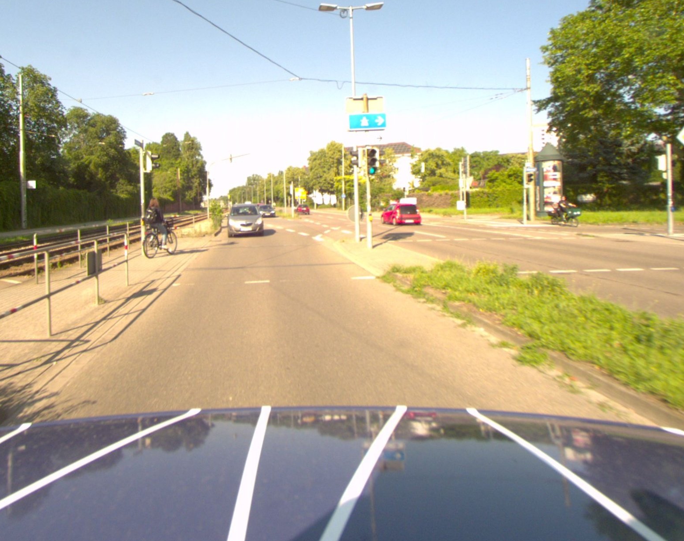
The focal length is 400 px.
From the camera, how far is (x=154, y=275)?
894cm

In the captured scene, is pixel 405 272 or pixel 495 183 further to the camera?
pixel 495 183

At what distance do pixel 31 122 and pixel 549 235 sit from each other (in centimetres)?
3277

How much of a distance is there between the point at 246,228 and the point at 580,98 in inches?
1022

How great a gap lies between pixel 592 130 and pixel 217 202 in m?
34.5

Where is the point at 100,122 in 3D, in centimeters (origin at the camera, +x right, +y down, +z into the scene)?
(-3053, -1827, 4376)

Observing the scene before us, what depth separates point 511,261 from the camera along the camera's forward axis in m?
11.7

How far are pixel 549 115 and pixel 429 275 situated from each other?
31893 millimetres

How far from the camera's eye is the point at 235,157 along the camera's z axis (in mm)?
35819

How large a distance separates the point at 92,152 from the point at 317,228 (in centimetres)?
3857

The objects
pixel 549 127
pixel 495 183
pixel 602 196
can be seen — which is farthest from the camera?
pixel 495 183

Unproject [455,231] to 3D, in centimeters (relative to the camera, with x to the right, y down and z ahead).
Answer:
(553, -213, 2184)

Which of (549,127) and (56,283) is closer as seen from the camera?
(56,283)

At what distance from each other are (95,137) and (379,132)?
4593 centimetres

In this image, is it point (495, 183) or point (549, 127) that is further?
point (495, 183)

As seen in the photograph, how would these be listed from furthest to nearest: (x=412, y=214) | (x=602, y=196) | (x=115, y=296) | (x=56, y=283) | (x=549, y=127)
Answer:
(x=602, y=196), (x=549, y=127), (x=412, y=214), (x=56, y=283), (x=115, y=296)

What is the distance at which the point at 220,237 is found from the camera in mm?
19331

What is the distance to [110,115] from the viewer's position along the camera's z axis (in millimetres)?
44746

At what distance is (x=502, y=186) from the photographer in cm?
4655

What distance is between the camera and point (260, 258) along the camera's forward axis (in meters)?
12.1

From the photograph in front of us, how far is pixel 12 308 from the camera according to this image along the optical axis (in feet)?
18.9

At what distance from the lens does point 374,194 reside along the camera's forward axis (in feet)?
183

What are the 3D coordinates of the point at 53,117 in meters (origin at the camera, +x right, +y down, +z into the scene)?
(-21.32, -11.06, 24.89)
